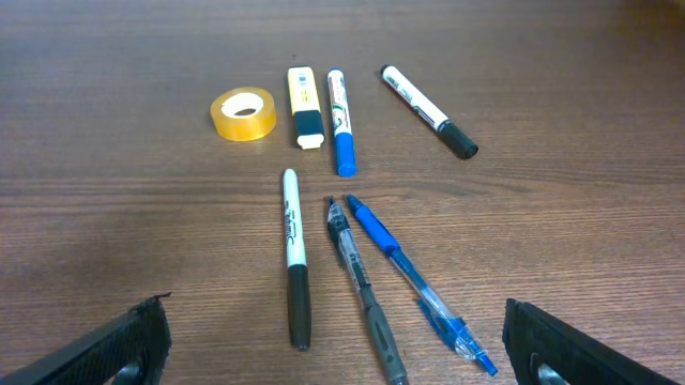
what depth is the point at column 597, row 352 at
Close to 0.065 metres.
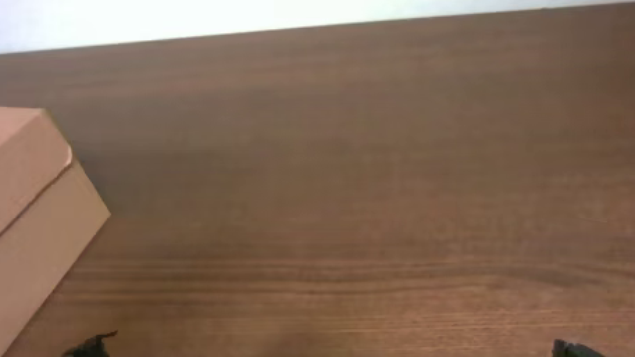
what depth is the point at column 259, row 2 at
Close to 0.589 metres.
